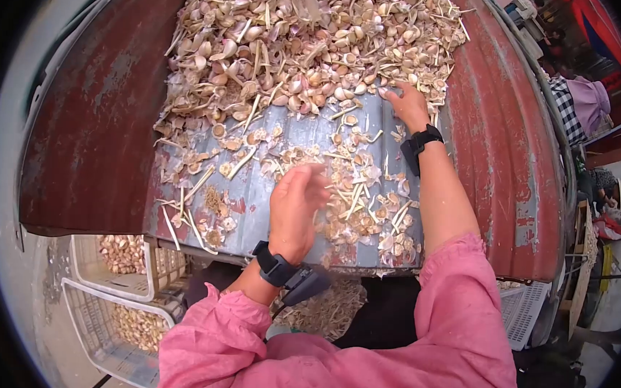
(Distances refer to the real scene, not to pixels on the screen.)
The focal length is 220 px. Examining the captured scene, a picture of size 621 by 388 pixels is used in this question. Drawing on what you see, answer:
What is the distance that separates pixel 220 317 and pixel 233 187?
0.207 m

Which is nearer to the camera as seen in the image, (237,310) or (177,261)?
(237,310)

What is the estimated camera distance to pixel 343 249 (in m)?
0.358

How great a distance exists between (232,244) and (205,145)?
180 millimetres

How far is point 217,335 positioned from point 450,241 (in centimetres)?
32.2

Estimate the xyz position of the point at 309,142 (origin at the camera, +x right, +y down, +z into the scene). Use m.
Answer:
(-0.003, -0.093, 0.391)

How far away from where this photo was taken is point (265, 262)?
0.247 meters

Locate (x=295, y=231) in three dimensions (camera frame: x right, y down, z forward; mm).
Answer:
(-17, 43, 253)

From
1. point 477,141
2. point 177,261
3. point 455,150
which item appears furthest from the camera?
point 177,261

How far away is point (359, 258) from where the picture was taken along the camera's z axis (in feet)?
1.180

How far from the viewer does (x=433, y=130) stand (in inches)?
11.98

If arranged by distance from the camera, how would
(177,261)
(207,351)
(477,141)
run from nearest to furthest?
(207,351) < (477,141) < (177,261)

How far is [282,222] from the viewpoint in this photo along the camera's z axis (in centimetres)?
25.2

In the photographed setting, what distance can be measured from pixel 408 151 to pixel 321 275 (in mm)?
270

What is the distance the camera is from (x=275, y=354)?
33.2 cm

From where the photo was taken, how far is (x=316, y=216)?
362 mm

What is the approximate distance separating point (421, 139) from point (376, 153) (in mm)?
102

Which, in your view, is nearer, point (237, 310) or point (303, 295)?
point (237, 310)

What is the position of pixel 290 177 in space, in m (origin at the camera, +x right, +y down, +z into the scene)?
(-0.026, -0.020, 0.279)

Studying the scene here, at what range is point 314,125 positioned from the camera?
399mm

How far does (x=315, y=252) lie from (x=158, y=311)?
449mm

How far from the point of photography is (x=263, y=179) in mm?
360

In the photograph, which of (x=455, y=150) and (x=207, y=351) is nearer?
(x=207, y=351)
